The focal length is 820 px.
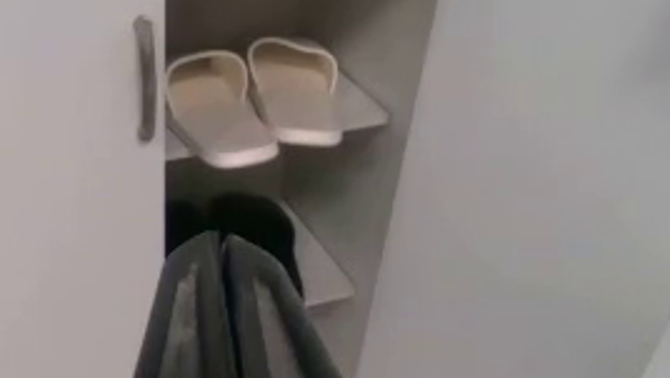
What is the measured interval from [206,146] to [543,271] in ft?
0.944

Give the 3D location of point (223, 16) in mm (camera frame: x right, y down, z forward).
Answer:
(-120, -179, 891)

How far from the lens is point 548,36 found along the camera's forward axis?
63.8 centimetres

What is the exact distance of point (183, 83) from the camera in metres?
0.748

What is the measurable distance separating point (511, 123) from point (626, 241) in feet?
0.389

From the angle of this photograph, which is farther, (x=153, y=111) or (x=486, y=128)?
(x=486, y=128)

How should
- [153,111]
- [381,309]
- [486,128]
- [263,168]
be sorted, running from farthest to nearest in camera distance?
1. [263,168]
2. [381,309]
3. [486,128]
4. [153,111]

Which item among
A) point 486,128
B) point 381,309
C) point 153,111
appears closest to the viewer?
point 153,111

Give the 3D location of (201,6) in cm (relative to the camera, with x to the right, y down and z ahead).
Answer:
(-14.1, -18.7, 87.2)

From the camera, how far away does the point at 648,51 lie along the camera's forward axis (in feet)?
1.968

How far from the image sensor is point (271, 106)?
75.1cm

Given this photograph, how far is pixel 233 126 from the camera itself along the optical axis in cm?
72.1

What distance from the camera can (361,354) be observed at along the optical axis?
88.6 centimetres

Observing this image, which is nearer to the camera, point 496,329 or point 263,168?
point 496,329

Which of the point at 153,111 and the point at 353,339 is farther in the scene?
the point at 353,339

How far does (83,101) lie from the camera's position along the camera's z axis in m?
0.563

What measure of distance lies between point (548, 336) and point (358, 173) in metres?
0.247

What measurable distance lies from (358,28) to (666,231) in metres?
0.326

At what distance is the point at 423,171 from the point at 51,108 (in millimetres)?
331

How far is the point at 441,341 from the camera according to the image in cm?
80.4

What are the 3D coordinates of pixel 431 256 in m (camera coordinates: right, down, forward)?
(0.082, 0.062, 0.778)

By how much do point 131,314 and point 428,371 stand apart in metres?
0.308

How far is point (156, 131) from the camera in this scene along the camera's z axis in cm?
60.2
